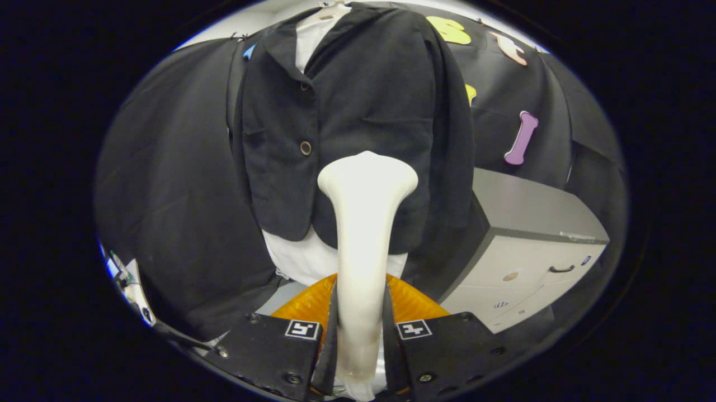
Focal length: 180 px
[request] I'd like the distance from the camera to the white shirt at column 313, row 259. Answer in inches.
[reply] 13.0
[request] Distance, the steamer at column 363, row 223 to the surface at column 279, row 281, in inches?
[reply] 56.6
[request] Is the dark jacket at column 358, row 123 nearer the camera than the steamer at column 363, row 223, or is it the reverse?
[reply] steamer
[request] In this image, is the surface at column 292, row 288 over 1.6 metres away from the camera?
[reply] No
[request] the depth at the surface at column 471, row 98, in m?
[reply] 0.449
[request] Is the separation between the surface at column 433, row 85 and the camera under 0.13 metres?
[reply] No
